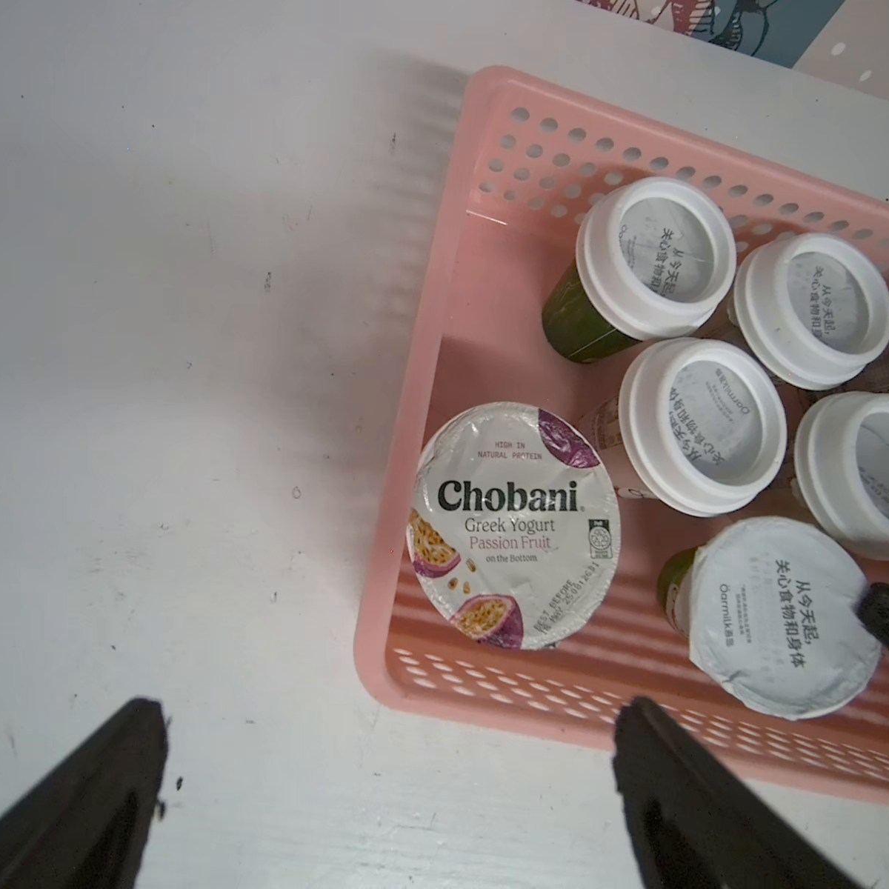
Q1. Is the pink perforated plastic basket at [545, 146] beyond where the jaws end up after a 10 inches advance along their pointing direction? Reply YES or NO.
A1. NO.

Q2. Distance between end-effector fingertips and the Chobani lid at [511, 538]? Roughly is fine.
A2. 5 inches.

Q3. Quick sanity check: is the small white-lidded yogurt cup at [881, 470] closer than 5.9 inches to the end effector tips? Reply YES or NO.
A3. NO.

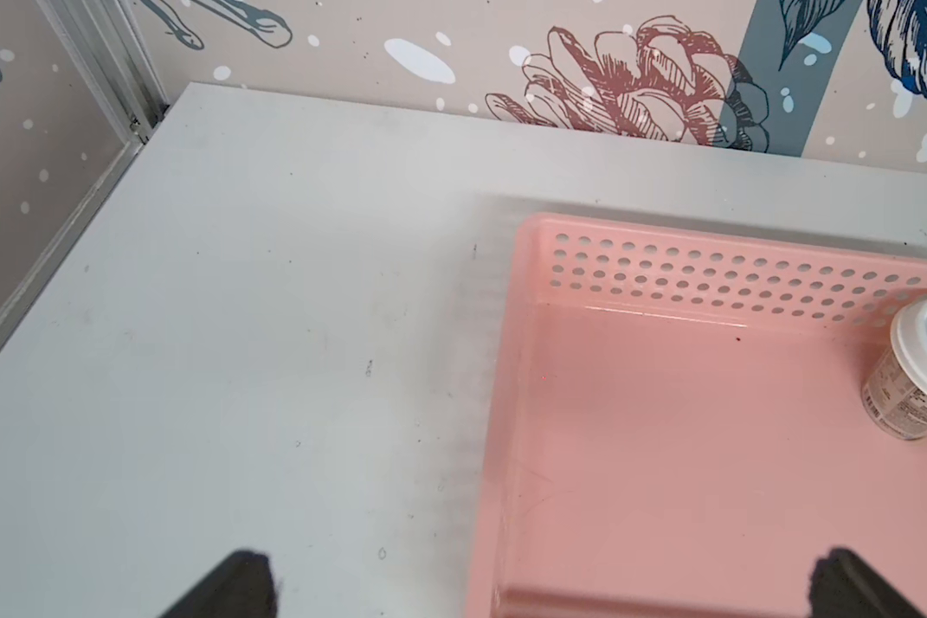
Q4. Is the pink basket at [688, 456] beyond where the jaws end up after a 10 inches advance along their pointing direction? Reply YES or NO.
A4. NO.

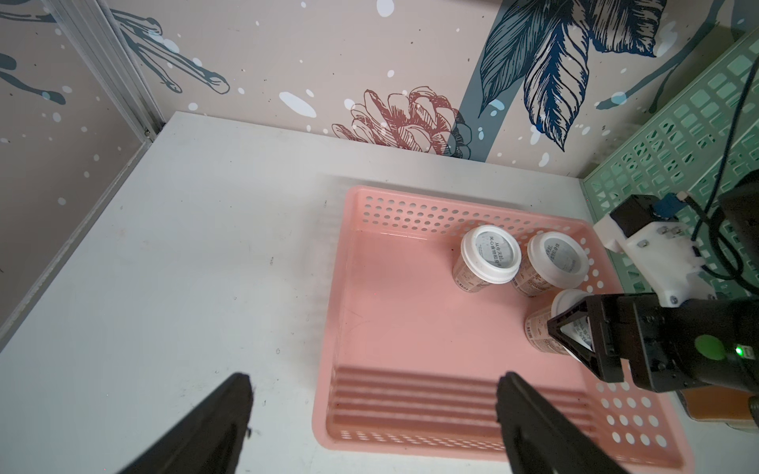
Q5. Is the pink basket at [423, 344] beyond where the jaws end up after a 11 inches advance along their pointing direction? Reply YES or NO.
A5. NO.

